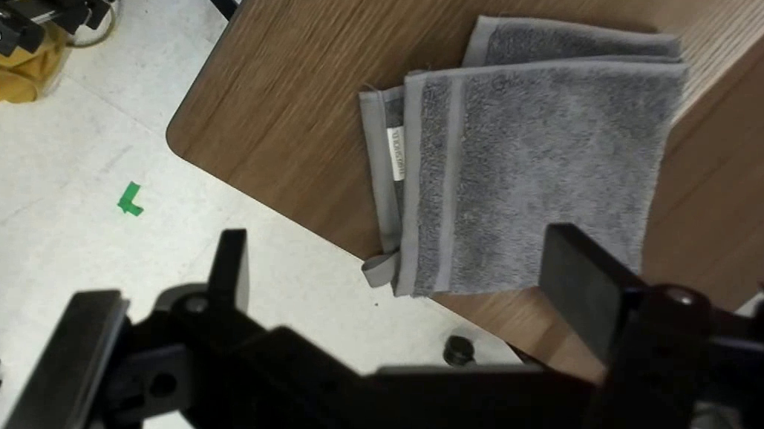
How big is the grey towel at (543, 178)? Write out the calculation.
Physical size ≈ 17.9 cm
Edges: (406, 172), (654, 184)
Size in the image = √((654 - 406)² + (184 - 172)²) = 248 px
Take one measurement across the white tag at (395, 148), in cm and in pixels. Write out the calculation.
Physical size ≈ 3.9 cm
Edges: (395, 127), (396, 180)
Size in the image = √((396 - 395)² + (180 - 127)²) = 53 px
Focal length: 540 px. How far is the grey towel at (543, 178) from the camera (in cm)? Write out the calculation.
Distance = focal length × physical size / size in the image = 540 × 17.9 / 248 = 39.0 cm
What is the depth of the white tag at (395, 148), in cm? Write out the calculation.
Distance = focal length × physical size / size in the image = 540 × 3.9 / 53 = 39.7 cm
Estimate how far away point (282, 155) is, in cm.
37.8
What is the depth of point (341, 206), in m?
0.40
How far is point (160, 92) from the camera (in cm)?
109.5
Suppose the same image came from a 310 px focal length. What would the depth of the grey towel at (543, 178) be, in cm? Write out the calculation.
Distance = focal length × physical size / size in the image = 310 × 17.9 / 248 = 22.4 cm
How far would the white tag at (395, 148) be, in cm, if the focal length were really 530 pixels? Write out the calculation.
Distance = focal length × physical size / size in the image = 530 × 3.9 / 53 = 39.0 cm
